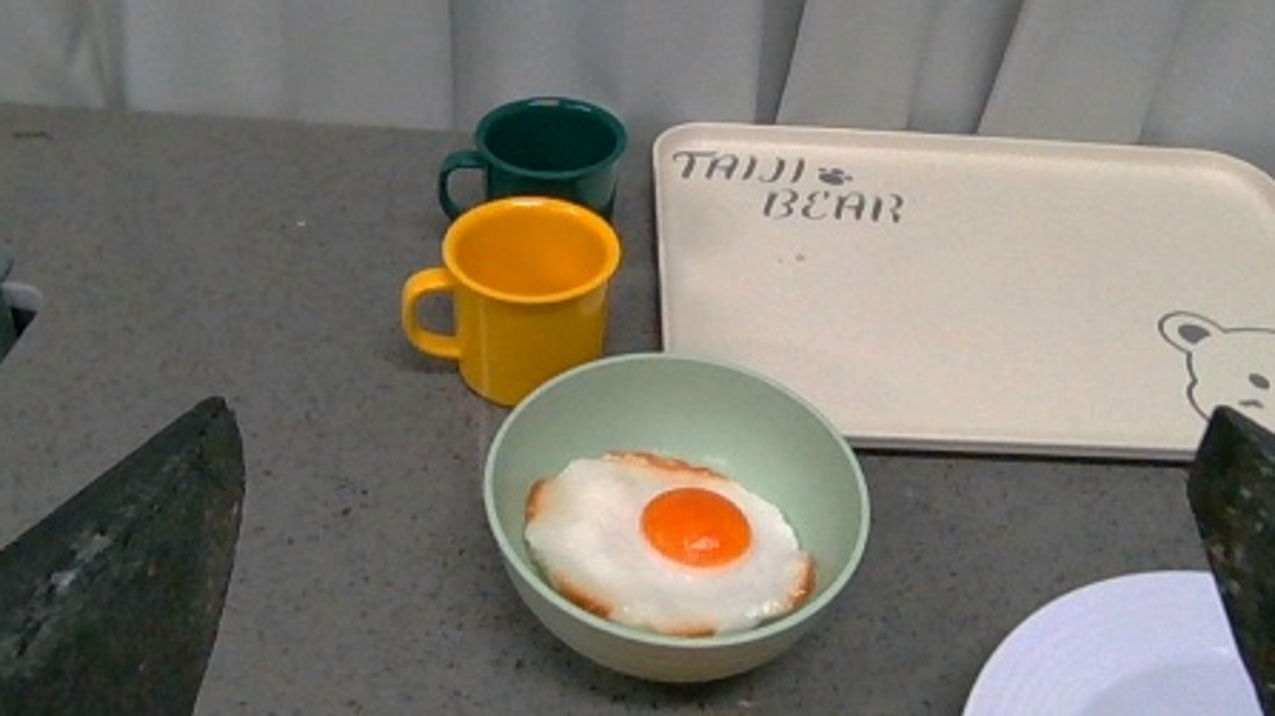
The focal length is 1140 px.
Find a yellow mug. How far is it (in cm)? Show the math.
Location: (526, 272)
Edge pixels: (463, 372), (586, 210)
Size in the image = sqrt((586 - 463)^2 + (372 - 210)^2) = 203 px
Physical size ≈ 9.1 cm
Distance from the camera = focal length * physical size / size in the image = 1140 * 9.1 / 203 = 51.1 cm
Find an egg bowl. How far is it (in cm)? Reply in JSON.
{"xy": [728, 417], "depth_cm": 45.7}
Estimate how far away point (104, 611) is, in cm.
7.6
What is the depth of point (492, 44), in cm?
70.1
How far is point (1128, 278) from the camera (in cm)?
62.4
